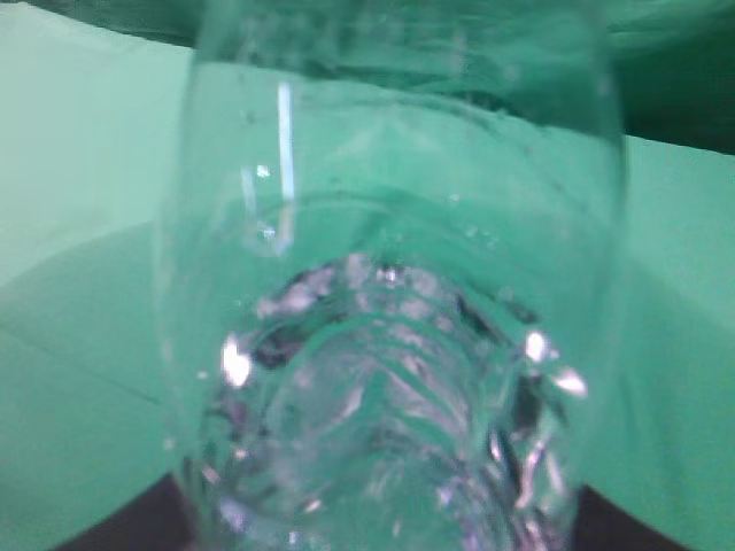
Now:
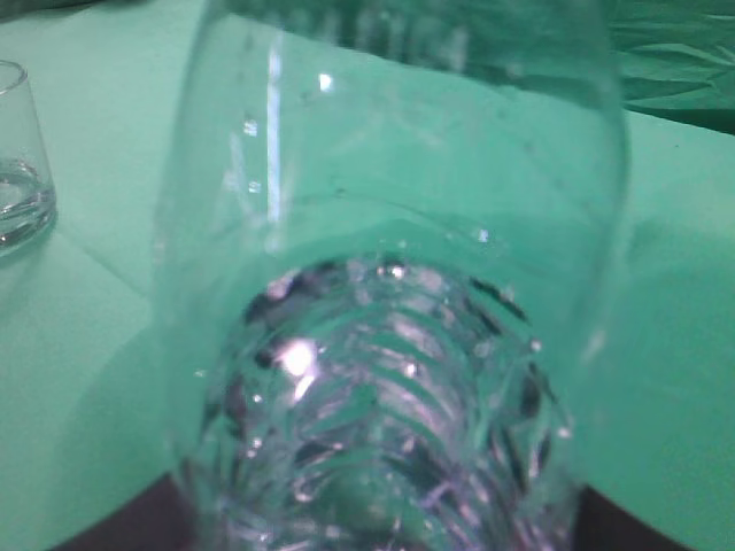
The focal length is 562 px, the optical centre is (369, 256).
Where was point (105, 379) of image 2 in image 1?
out of view
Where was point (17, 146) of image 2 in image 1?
out of view
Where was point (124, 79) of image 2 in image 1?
out of view
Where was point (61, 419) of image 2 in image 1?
out of view
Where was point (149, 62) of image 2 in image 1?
out of view
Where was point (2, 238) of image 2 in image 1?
out of view
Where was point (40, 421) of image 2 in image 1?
out of view
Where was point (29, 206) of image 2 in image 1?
out of view
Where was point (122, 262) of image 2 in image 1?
out of view
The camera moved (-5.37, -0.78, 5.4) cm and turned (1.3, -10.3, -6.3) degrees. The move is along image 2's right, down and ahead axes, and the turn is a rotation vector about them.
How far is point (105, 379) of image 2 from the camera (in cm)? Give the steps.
Same point in image 1: out of view, so can't triangulate
Depth by eye ~ 21.8 cm
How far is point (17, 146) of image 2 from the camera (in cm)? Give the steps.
Same point in image 1: out of view, so can't triangulate
Depth by eye ~ 26.8 cm
